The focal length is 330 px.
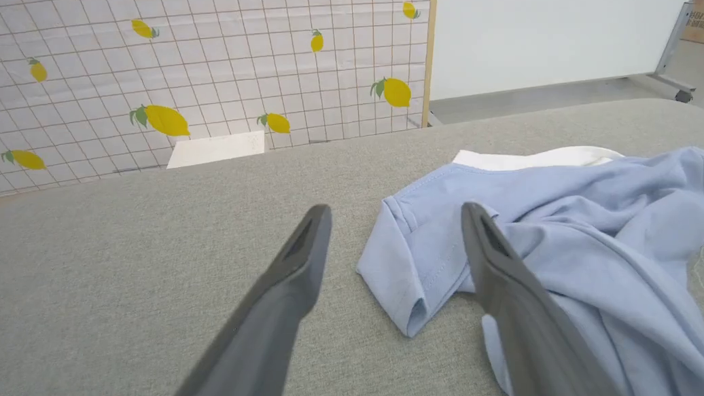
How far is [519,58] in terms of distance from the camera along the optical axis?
1.121m

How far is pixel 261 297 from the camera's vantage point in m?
0.075

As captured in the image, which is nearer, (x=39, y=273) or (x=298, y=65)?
(x=39, y=273)

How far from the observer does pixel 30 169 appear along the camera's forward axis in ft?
2.777

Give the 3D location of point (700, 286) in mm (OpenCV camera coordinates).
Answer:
(264, 68, 219)

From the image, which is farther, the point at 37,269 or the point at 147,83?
the point at 147,83

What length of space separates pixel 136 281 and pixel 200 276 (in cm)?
4.9

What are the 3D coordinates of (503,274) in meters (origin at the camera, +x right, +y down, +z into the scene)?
(0.036, 0.018, 0.076)

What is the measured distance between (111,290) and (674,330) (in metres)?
0.351

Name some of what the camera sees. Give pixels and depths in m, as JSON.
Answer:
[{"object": "folded sleeve cuff", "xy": [397, 277], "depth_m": 0.218}]

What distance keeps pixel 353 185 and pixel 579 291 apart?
0.220 meters

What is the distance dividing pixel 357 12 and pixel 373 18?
0.134ft

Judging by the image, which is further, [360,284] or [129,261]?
[129,261]

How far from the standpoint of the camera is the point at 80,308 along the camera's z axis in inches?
9.78

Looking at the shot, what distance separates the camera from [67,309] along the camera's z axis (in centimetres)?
24.9

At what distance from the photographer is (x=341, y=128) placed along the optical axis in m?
0.950

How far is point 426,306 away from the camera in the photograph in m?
0.212

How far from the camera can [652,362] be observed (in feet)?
0.455
